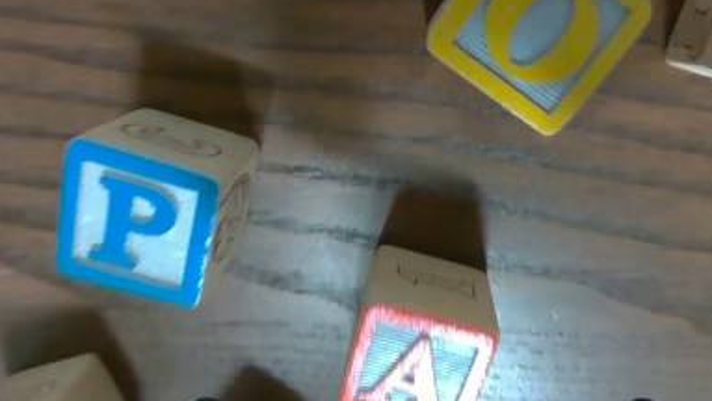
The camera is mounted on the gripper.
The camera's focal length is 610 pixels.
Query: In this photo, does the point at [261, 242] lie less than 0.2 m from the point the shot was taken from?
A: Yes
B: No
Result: A: Yes
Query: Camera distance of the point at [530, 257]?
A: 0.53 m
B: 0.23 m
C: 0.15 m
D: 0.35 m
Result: C: 0.15 m
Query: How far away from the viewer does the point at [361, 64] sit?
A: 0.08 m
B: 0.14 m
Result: B: 0.14 m
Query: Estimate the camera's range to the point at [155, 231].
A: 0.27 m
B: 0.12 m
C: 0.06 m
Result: B: 0.12 m
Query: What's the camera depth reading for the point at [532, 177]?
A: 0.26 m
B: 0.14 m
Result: B: 0.14 m
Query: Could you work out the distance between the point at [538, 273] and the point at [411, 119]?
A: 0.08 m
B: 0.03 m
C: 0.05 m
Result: C: 0.05 m
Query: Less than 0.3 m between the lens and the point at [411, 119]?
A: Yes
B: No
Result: A: Yes
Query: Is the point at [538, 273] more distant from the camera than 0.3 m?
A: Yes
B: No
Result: B: No
